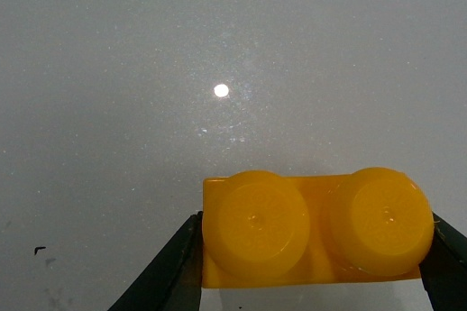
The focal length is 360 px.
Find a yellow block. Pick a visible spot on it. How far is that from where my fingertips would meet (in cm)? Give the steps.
Where the fingertips would meet: at (297, 210), depth: about 10.2 cm
Yellow block: at (361, 226), depth: about 8.3 cm
Ahead = object depth - fingertip depth = 8.3 - 10.2 = -1.9 cm
Right of the fingertips: about 1.3 cm
Down from the fingertips: about 0.0 cm
Straight-line distance = sqrt(ahead^2 + right^2 + down^2) = sqrt((-1.9)^2 + 1.3^2 + 0.0^2) = 2.3 cm
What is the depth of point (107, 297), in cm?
13.6
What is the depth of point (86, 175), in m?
0.153
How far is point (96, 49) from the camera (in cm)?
17.5
